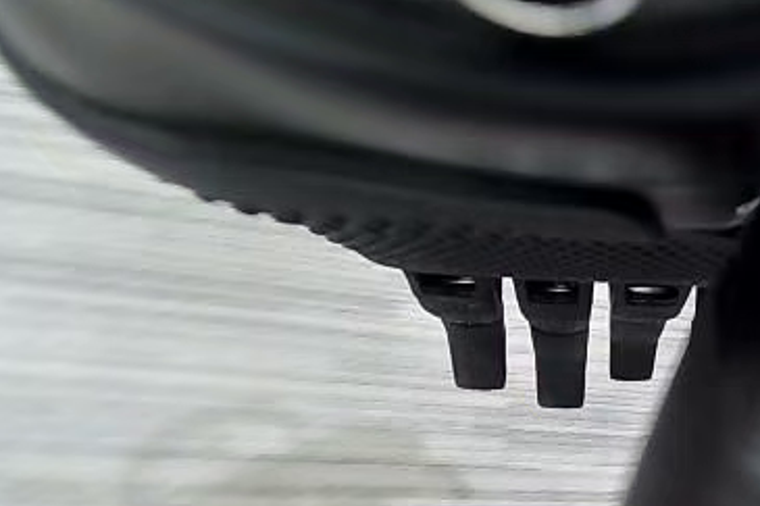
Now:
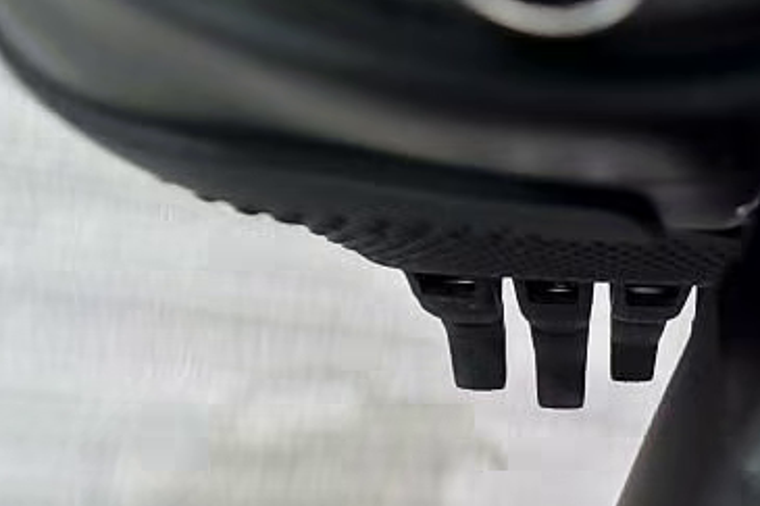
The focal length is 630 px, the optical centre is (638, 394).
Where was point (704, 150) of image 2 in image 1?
on the gripper
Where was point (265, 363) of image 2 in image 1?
hidden
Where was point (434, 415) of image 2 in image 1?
hidden
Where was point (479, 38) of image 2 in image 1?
on the gripper
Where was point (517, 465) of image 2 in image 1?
hidden
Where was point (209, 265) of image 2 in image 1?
out of view
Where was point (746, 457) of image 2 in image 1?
on the gripper
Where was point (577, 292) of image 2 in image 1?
on the gripper
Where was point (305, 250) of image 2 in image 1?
out of view
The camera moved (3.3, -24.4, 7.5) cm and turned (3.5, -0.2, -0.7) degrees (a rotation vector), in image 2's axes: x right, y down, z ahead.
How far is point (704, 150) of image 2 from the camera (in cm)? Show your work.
Same point in image 1: it moves with the camera, so can't triangulate
Depth by eye ≈ 5.6 cm
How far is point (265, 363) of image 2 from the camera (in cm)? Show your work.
Same point in image 1: hidden, so can't triangulate
Depth by eye ≈ 58.4 cm
